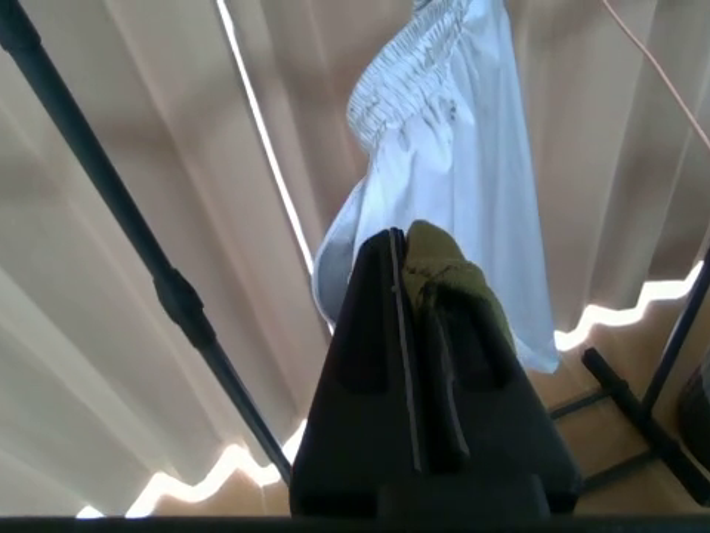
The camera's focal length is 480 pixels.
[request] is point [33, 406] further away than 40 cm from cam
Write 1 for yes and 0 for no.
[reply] 1
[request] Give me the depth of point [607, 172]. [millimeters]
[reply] 791 mm
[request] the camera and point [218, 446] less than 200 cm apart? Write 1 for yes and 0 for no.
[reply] 1
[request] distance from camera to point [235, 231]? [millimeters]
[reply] 677 mm
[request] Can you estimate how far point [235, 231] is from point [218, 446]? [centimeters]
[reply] 57.6 cm
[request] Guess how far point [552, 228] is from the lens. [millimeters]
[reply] 851 mm
